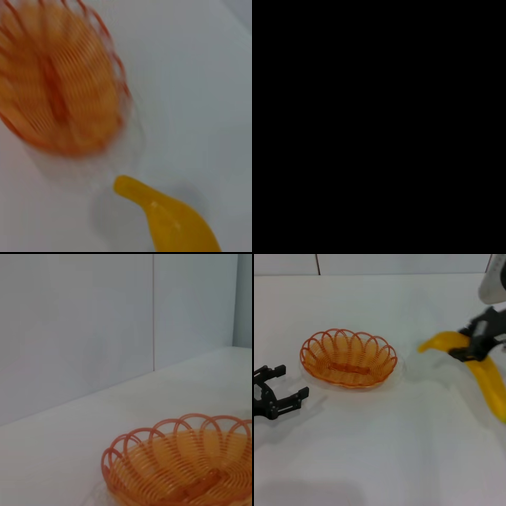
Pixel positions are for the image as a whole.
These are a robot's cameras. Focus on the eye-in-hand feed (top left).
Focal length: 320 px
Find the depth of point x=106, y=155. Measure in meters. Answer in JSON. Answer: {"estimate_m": 0.302}
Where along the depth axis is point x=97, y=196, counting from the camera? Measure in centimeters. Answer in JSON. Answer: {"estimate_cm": 28.1}
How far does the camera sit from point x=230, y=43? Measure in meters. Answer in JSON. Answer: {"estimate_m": 0.416}
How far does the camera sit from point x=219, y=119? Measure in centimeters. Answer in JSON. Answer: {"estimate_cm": 35.1}
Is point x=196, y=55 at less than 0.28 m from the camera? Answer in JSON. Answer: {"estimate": false}
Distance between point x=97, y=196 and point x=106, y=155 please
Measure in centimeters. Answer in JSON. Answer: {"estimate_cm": 4.0}
